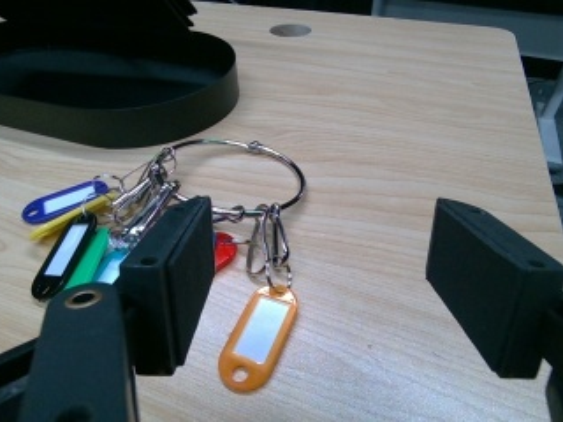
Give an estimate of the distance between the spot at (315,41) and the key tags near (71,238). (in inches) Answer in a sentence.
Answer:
The actual distance between the spot at (315,41) and the key tags near (71,238) is close to 13.4 inches.
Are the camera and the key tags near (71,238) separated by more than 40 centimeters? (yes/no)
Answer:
no
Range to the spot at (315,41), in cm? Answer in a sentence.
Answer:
The z-distance from the camera to the spot at (315,41) is 42.4 centimeters.
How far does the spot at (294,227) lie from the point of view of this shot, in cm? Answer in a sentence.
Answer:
The estimated depth of the spot at (294,227) from the camera is 20.8 centimeters.
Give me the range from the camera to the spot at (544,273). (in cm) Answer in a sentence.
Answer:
Relative to the camera, the spot at (544,273) sits at a depth of 6.7 centimeters.
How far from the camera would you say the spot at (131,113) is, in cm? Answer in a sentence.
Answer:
In camera coordinates, the spot at (131,113) has a depth of 25.2 centimeters.
